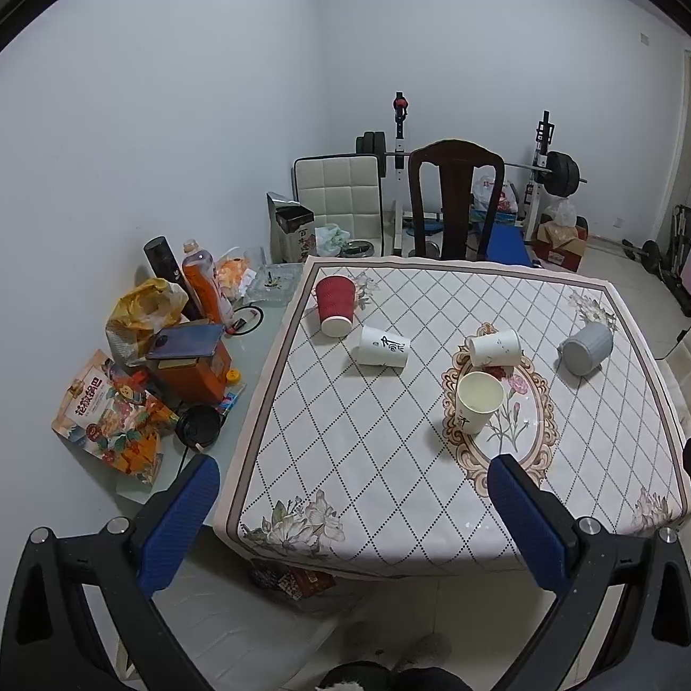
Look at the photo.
**Question:** Compare the cream paper cup at (478, 401) with the white paper cup at (495, 346): which one is closer to the camera?
**Answer:** the cream paper cup

**Question:** Before I do anything, I need to know how wide the red cup at (336, 306) is.
**Answer:** 7.6 cm

**Question:** Which is at less depth: the grey cup at (586, 349) or the dark wooden chair?
**Answer:** the grey cup

**Question:** As seen in the photo, which lies farther from the camera: the red cup at (336, 306) or the orange box?
**Answer:** the red cup

**Question:** What's the camera's distance to the patterned table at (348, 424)?
**Answer:** 54.2 cm

